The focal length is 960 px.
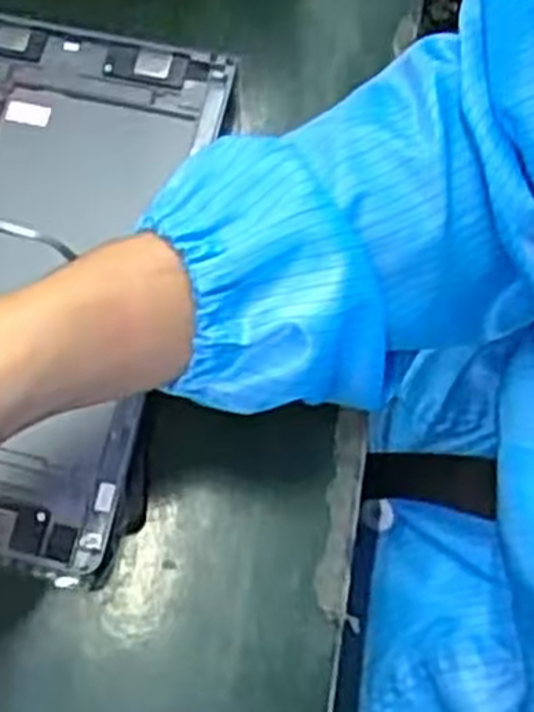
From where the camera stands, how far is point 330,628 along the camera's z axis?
37.8 cm

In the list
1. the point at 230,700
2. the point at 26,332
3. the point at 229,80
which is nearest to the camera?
the point at 26,332

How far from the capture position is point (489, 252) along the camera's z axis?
0.389 m

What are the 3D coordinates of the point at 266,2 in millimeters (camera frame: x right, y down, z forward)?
(-1, -180, 488)

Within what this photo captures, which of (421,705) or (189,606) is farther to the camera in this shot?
(421,705)

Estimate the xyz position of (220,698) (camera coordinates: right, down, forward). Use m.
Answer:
(-0.018, 0.130, 0.368)

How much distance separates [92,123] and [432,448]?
244 mm

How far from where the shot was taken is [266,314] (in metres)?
0.328

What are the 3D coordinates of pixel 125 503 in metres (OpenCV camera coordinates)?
(-0.057, 0.059, 0.383)

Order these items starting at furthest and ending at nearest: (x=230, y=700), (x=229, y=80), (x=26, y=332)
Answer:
1. (x=229, y=80)
2. (x=230, y=700)
3. (x=26, y=332)

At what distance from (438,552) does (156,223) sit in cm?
24.7

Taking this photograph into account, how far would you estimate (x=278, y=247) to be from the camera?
12.69 inches

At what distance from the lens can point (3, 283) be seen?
1.364ft

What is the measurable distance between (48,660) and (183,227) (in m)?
0.177

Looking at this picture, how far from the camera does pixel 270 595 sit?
1.260 feet

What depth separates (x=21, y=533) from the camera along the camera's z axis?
14.61 inches

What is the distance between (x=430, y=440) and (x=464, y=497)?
70 mm

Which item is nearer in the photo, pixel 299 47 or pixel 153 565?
pixel 153 565

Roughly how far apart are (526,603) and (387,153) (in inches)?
7.10

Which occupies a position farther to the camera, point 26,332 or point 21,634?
point 21,634

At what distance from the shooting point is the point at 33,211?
1.408 ft

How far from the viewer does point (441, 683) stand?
0.467 meters

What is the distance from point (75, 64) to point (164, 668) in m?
0.281
